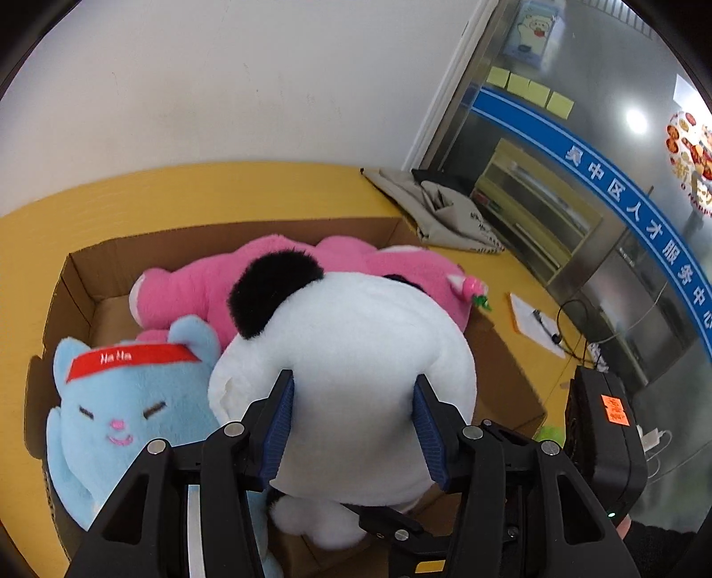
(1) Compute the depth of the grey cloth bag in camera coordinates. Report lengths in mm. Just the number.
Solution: 571
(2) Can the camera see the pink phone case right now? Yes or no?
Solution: No
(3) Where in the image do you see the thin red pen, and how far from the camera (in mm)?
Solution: No thin red pen in view
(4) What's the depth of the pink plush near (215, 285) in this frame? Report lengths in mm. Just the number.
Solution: 213
